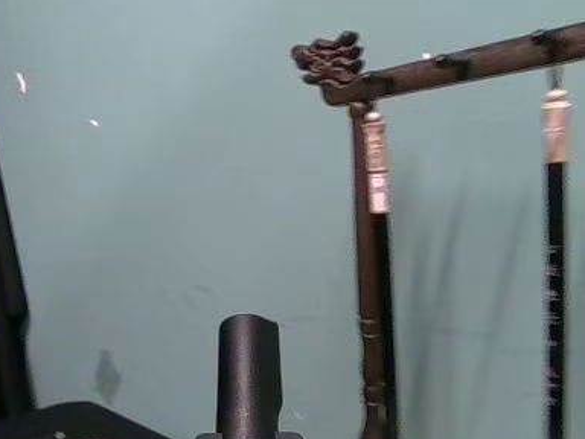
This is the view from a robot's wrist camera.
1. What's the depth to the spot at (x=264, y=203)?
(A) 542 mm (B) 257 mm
A
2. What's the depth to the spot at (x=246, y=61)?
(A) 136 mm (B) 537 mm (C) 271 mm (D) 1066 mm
B
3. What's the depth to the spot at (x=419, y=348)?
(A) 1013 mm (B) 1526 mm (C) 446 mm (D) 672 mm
C
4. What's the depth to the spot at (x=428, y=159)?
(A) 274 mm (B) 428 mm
B
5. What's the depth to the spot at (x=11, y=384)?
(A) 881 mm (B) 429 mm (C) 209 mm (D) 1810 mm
A
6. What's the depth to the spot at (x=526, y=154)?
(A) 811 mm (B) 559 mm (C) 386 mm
C
